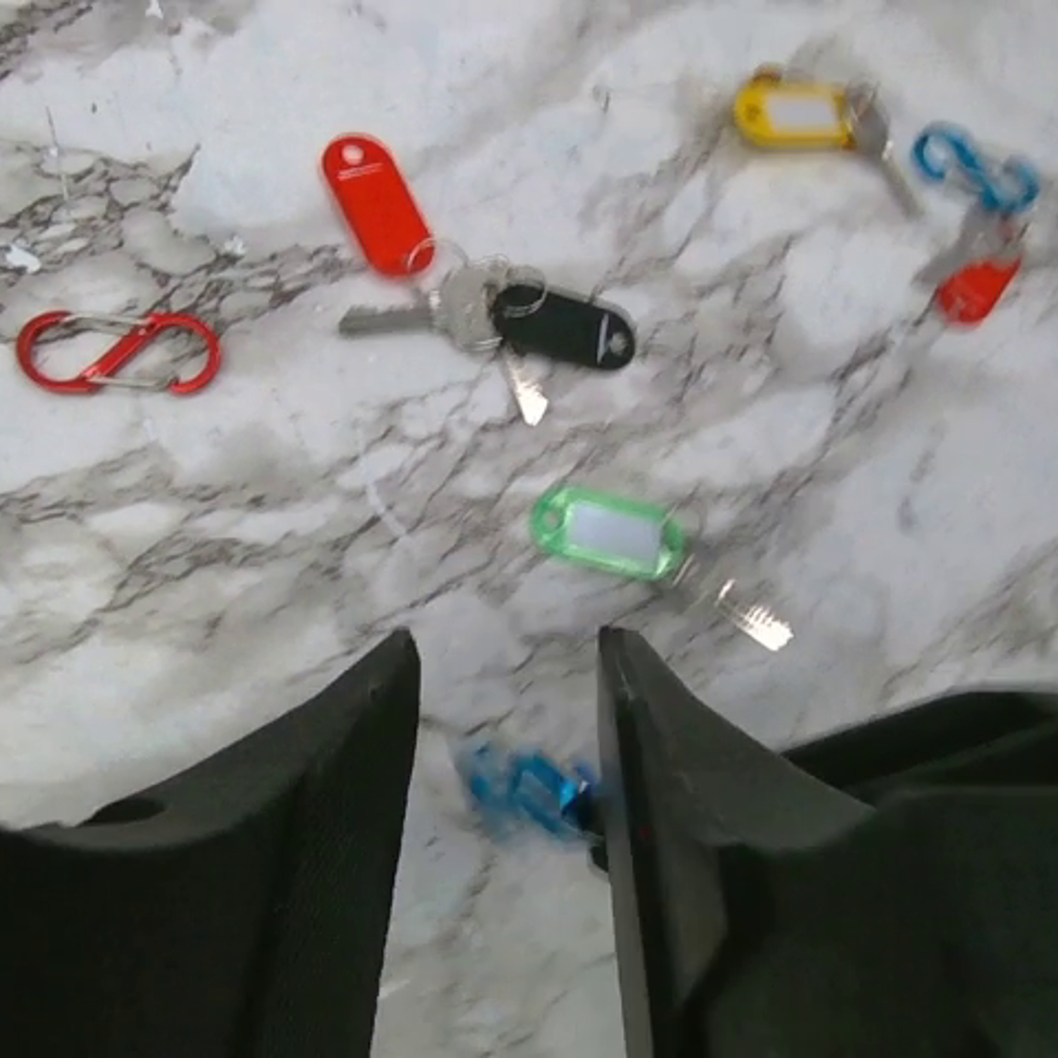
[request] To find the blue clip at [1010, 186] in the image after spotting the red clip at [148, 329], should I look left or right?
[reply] right
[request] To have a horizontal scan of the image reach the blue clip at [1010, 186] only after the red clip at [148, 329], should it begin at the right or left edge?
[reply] left
